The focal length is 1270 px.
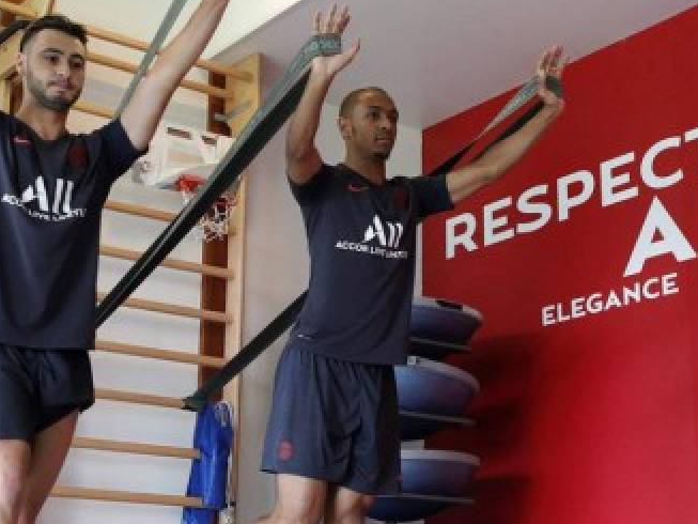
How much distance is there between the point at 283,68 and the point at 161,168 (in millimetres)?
876

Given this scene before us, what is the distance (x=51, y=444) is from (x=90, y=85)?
7.72 ft

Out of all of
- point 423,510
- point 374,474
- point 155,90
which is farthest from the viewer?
point 423,510

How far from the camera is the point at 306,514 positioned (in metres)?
3.33

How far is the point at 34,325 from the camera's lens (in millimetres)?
2574

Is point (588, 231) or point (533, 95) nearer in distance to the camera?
point (533, 95)

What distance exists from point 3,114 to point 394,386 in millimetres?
1404

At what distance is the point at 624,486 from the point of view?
4479 mm

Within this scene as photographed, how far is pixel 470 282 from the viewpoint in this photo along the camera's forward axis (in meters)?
5.28

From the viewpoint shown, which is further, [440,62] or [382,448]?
[440,62]

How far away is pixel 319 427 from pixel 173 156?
5.20 feet

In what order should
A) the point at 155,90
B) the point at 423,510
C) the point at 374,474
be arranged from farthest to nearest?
the point at 423,510 → the point at 374,474 → the point at 155,90

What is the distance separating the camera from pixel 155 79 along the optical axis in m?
2.83

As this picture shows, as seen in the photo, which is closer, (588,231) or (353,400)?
(353,400)

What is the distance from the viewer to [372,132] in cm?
365

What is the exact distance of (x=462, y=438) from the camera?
508 cm

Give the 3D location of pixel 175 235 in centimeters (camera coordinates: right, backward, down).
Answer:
(-44, -319, -7)

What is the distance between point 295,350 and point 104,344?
1.14 metres

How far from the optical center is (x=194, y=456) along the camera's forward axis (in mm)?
4465

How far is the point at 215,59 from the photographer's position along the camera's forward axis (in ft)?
16.7

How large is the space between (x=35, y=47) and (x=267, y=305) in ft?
7.74

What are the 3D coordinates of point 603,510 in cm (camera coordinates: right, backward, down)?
(89, -453, 88)

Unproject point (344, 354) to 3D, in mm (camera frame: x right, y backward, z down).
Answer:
(-12, -3409, 248)
